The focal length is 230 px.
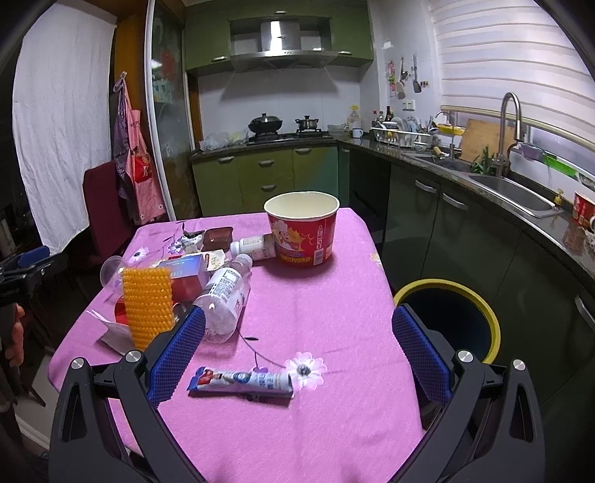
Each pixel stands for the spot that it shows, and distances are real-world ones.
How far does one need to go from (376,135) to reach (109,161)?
194.1cm

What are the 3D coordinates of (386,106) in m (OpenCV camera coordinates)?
(0.852, -1.296, 1.753)

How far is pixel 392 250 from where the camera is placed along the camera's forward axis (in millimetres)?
1212

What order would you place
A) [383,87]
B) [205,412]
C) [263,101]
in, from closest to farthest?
[205,412], [383,87], [263,101]

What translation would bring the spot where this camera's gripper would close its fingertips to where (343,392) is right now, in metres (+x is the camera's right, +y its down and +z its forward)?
(0.052, 0.126, 0.082)

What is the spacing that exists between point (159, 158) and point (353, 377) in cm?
148.8

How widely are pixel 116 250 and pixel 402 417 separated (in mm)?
1649

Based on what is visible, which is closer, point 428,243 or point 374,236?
point 428,243

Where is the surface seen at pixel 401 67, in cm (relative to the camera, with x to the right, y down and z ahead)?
(90.0, -149.8, 135.1)

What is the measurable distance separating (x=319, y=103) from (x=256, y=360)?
2485 millimetres

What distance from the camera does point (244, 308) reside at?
33.7 centimetres

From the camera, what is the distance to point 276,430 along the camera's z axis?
17.7 centimetres

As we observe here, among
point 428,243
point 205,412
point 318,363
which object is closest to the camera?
point 205,412

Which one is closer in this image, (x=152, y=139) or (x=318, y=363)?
(x=318, y=363)

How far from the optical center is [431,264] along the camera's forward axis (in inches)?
33.58

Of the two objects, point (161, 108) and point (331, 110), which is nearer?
point (161, 108)

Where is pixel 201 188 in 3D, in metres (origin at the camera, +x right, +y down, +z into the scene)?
(-0.833, -0.500, 1.874)

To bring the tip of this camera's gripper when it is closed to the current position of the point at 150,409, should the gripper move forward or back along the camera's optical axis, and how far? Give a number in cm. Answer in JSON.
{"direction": "back", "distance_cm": 8.8}

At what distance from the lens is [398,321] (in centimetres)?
10.0

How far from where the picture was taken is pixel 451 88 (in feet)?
3.300

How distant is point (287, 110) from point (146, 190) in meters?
1.629

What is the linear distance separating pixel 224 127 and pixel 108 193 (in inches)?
57.10

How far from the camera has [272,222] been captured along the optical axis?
15.26 inches

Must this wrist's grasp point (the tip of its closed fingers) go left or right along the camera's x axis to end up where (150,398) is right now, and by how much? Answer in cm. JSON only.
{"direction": "left", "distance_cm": 4.7}

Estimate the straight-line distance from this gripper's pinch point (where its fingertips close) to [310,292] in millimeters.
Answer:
234

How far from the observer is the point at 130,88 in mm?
917

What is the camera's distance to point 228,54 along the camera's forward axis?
142.3 cm
